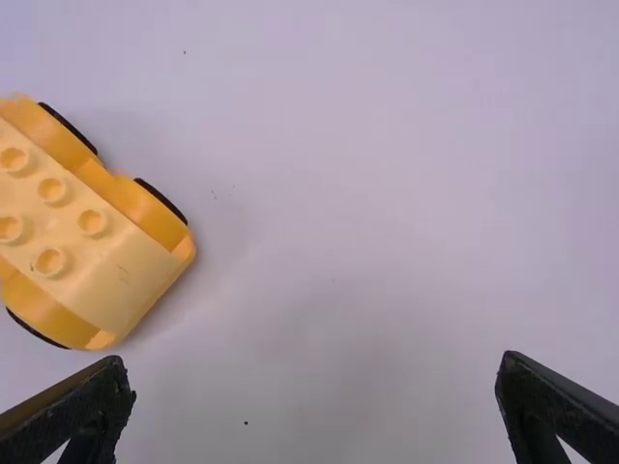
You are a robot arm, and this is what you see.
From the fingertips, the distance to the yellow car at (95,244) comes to 0.08 metres.
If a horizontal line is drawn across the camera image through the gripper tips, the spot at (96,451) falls below it.
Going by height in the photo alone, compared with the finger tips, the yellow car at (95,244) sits higher.
